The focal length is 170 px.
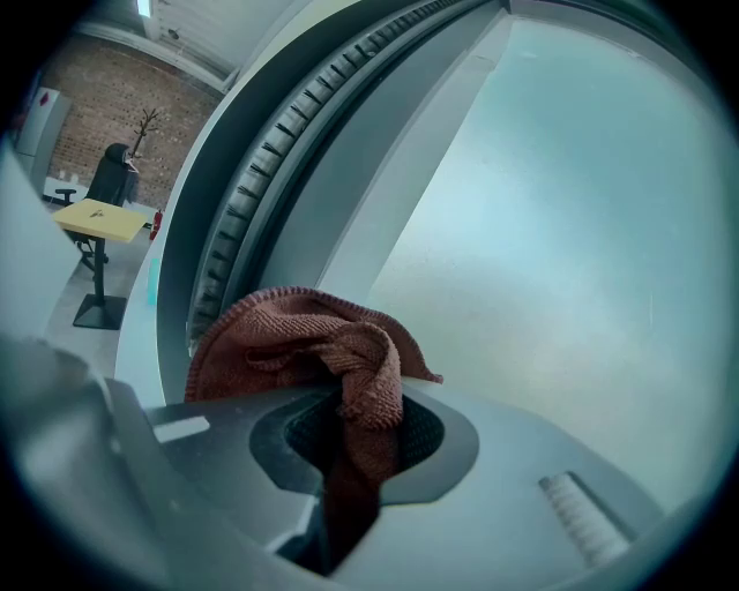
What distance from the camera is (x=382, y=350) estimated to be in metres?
0.079

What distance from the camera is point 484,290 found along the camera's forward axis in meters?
0.088

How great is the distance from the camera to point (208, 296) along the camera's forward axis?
0.094 metres

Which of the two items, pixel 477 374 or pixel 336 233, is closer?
pixel 477 374

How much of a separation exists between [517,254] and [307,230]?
0.439 ft

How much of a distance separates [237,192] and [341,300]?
0.089 meters

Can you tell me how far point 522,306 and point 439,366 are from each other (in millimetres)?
58

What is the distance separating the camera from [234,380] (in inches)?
3.06

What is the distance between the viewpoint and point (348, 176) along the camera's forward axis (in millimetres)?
114

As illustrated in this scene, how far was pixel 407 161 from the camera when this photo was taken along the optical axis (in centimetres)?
12.0

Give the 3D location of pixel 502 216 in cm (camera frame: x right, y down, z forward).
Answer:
(8.0, -4.4, 8.5)

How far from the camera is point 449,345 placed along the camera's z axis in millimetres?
93

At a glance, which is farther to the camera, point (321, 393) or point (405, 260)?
point (405, 260)

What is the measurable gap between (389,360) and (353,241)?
0.312ft

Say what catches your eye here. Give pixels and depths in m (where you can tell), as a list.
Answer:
- frosted pane (555, 232)
- cloth (308, 343): 0.083 m

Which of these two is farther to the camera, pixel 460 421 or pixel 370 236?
pixel 370 236

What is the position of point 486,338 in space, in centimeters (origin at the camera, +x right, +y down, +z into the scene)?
(6.4, 2.7, 8.4)

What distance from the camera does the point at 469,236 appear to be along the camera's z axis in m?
0.095
